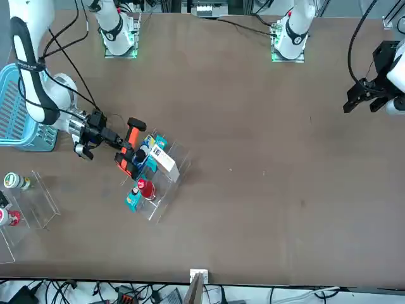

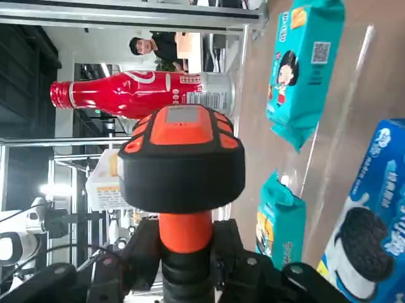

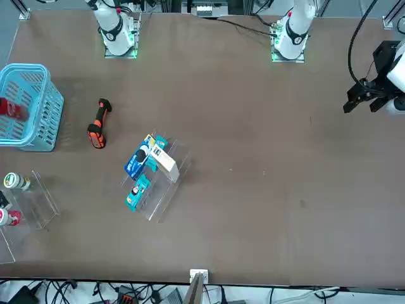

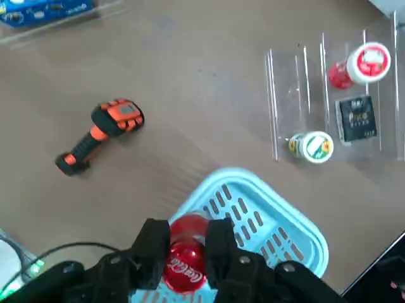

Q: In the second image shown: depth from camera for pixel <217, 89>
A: Approximately 25.3 cm.
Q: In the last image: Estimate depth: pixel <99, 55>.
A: Approximately 53.9 cm.
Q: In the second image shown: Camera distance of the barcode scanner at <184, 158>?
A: Approximately 8.8 cm.
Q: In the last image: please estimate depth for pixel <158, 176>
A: Approximately 55.3 cm.
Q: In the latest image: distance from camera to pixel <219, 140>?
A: Approximately 54.1 cm.
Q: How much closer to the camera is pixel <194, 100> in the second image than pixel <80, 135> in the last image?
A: 30.3 cm.
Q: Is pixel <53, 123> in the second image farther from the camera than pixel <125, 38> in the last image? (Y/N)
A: Y.
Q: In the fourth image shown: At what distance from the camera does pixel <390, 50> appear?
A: Approximately 51.0 cm.
